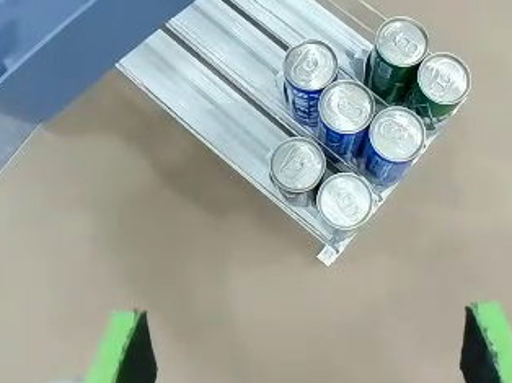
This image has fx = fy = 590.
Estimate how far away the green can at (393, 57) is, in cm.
56.5
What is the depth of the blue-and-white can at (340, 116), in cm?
53.2
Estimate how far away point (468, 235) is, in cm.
64.5
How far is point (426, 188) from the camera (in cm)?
65.8
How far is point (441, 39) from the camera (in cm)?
70.1
